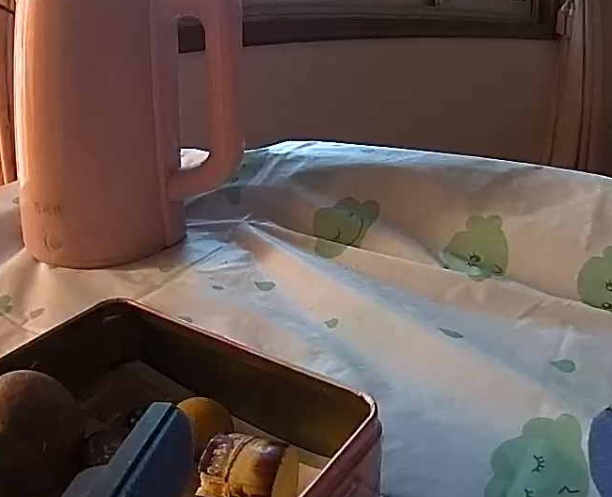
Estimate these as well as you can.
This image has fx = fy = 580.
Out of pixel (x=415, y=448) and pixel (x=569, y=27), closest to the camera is pixel (x=415, y=448).
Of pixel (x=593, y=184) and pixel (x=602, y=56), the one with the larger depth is pixel (x=602, y=56).
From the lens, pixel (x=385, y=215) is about 40.7 cm away.
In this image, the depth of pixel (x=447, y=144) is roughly 182.6 cm.
